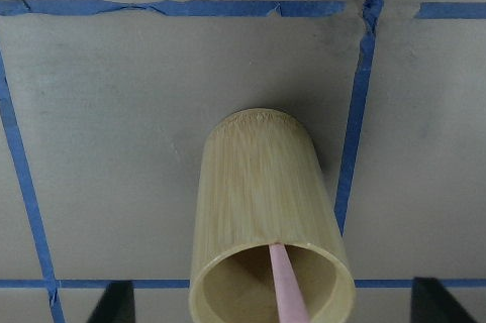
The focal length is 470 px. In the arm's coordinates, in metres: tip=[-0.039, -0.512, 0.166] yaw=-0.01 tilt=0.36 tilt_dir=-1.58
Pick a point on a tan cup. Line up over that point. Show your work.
Tan cup: pixel (261, 195)
Spot straight below the gripper: (268, 263)
Error right in the image ~ 0.000 m
Error up in the image ~ -0.012 m (as if seen from straight overhead; perspective puts the point's pixel above the landing spot)
Image right, in the arm's axes = (cos(yaw), sin(yaw)) = (cos(-0.01), sin(-0.01)) = (1.000, -0.010)
Image up, in the arm's axes = (-sin(yaw), cos(yaw)) = (0.010, 1.000)
Move = error right * image right + error up * image up = 0.000 * (1.000, -0.010) + (-0.012) * (0.010, 1.000) = (0.000, -0.012) m
New position = tip + move = (-0.039, -0.512) + (0.000, -0.012) = (-0.039, -0.524) m
Distance to move = sqrt(0.000**2 + (-0.012)**2) = 0.012 m
Already lined up (within 0.02 m)? 0.012 < 0.02, so yes
